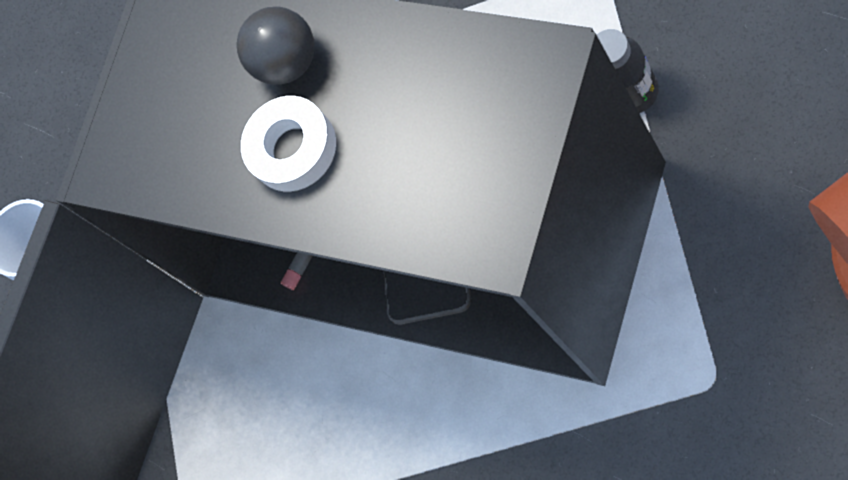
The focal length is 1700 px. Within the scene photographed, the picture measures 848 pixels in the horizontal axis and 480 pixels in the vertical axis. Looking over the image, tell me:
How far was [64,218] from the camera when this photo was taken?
4.270 ft

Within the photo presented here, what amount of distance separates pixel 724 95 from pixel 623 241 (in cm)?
17.2

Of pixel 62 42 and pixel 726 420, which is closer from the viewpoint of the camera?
pixel 726 420

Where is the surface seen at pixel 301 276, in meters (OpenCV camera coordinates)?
(-0.107, 0.032, 1.486)

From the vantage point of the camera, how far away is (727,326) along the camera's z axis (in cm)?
135.9

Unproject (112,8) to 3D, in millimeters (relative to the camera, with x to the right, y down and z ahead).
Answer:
(-304, -226, 1658)

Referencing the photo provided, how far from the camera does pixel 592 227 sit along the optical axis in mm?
1265

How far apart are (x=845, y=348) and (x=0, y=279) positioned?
77.8 centimetres

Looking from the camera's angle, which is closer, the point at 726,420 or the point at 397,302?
the point at 726,420

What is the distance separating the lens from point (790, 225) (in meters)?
1.368

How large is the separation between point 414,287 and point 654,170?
0.736 feet

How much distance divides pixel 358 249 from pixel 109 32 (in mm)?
562

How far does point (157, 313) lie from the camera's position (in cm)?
145.2

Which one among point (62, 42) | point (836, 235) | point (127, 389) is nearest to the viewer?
point (836, 235)

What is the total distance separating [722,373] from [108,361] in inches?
19.63

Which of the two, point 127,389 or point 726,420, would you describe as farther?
point 127,389

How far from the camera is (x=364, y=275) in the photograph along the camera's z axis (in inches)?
57.74

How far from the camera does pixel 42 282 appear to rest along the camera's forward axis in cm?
129.3

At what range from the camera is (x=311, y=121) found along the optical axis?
1220 mm

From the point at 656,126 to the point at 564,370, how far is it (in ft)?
0.734

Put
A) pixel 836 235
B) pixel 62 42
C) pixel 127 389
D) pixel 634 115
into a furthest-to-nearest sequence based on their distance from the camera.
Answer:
pixel 62 42 → pixel 127 389 → pixel 634 115 → pixel 836 235

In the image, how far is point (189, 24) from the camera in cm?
130.5

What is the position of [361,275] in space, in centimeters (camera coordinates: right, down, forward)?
(-5.4, 3.1, 146.8)
